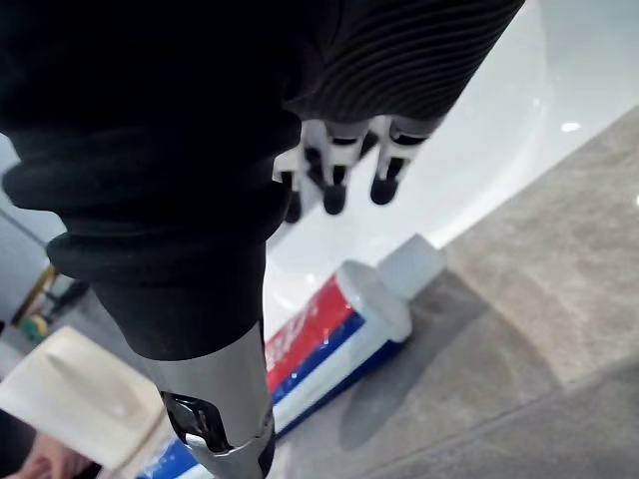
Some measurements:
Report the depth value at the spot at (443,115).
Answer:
100 mm.
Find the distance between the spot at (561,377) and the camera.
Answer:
65 mm.
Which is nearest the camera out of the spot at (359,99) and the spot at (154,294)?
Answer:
The spot at (154,294).
